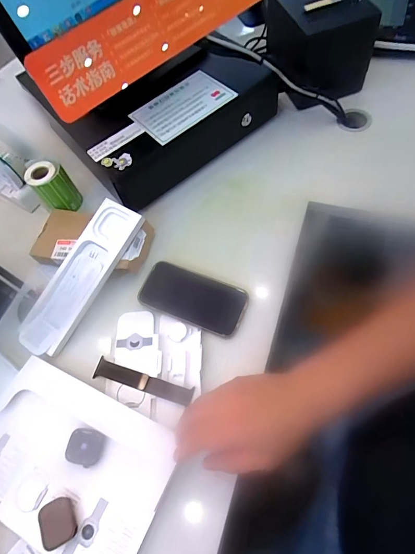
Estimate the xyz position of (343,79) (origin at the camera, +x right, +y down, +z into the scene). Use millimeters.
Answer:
(284, -414, 713)

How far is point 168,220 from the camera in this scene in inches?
20.86

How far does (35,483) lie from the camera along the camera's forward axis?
0.377 meters

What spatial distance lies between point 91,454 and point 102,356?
4.62 inches

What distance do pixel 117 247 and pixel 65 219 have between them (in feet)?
0.387

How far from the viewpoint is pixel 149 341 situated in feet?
1.487

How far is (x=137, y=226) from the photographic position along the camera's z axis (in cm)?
47.4

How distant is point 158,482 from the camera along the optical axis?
0.364m

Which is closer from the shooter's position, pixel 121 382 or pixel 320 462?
pixel 121 382

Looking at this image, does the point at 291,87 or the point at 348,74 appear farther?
the point at 348,74

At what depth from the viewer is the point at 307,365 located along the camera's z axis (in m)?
0.343

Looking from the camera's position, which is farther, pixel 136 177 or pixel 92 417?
pixel 136 177

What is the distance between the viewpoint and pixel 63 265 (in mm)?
488

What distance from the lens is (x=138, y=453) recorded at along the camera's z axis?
378 mm

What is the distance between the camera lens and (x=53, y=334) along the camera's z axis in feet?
1.497

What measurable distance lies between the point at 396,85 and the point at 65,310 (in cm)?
67.2

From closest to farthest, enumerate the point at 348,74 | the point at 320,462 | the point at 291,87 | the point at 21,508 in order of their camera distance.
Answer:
the point at 21,508 < the point at 320,462 < the point at 291,87 < the point at 348,74

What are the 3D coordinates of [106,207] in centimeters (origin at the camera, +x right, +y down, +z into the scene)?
(-14.4, -9.9, 48.6)

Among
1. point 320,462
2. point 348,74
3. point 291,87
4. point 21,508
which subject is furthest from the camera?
point 348,74

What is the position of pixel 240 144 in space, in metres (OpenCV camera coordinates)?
(0.055, -0.223, 0.572)

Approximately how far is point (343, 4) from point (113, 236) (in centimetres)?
49.8

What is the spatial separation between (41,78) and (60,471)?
1.483 feet

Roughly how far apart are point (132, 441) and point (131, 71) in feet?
1.473
